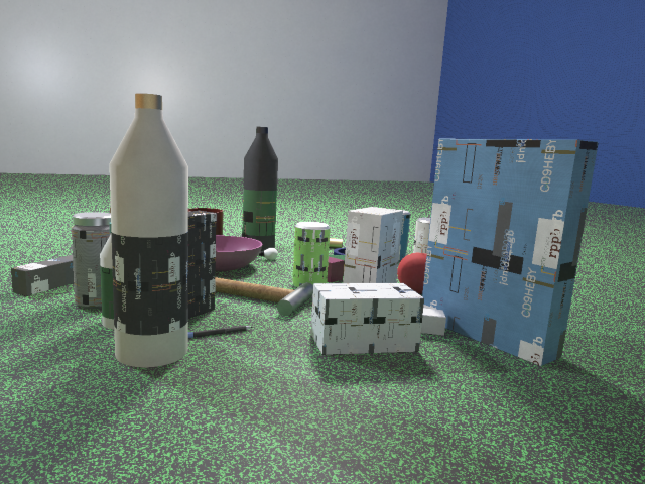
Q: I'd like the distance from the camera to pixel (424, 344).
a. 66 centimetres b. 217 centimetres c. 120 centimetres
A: a
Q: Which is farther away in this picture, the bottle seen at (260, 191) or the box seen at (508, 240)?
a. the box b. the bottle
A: b
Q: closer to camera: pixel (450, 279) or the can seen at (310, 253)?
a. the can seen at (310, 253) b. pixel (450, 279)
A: b
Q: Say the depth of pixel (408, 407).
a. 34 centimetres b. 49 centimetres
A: b
